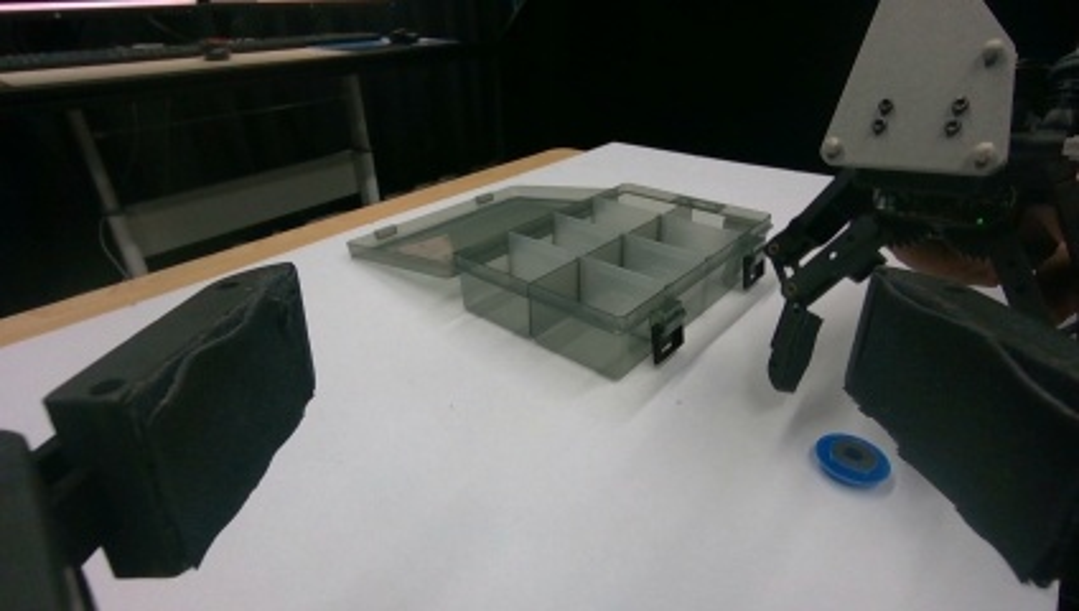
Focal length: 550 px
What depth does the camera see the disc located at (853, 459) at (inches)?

9.5in

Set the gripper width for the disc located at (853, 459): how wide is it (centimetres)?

3.0cm

